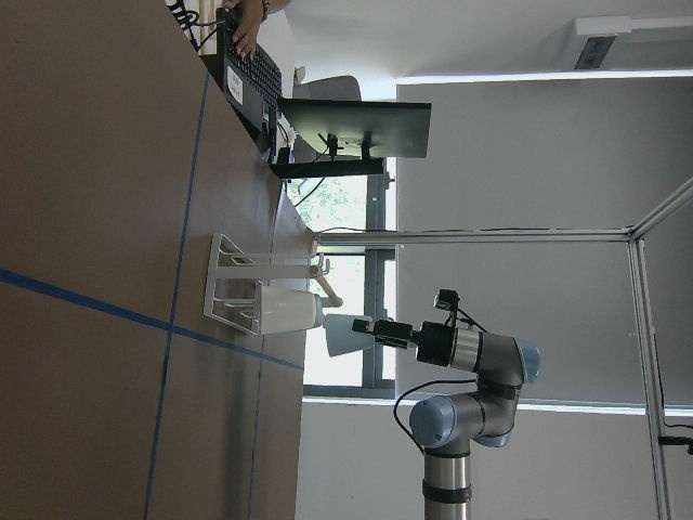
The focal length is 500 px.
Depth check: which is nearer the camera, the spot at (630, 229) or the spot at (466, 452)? The spot at (466, 452).
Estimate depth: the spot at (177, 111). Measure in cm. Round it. 68 centimetres.
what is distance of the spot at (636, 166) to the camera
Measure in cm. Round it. The depth is 267 centimetres.
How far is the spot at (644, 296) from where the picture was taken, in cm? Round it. Maybe 132 centimetres.
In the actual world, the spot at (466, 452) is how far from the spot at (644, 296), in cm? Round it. Close to 80 centimetres.
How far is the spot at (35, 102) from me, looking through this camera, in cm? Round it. The depth is 43 centimetres.
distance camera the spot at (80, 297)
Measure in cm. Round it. The camera is 48 centimetres from the spot at (80, 297).
